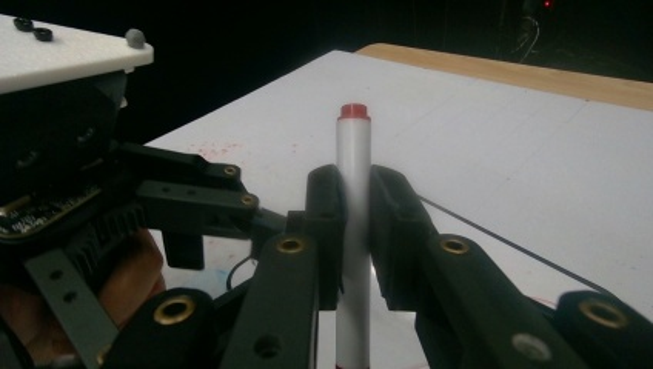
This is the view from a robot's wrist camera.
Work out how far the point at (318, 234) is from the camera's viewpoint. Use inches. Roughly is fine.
Approx. 3 in
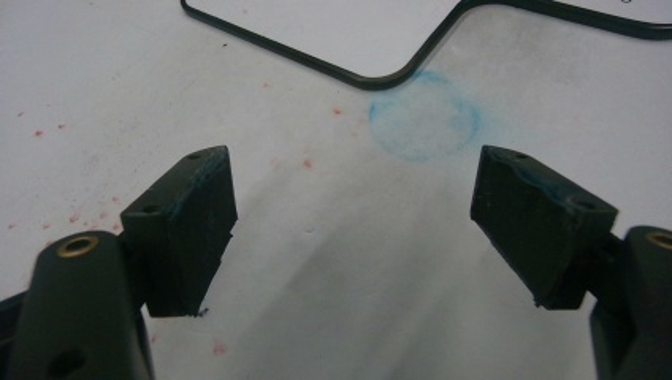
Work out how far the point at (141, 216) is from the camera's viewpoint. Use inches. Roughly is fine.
Approx. 3 in
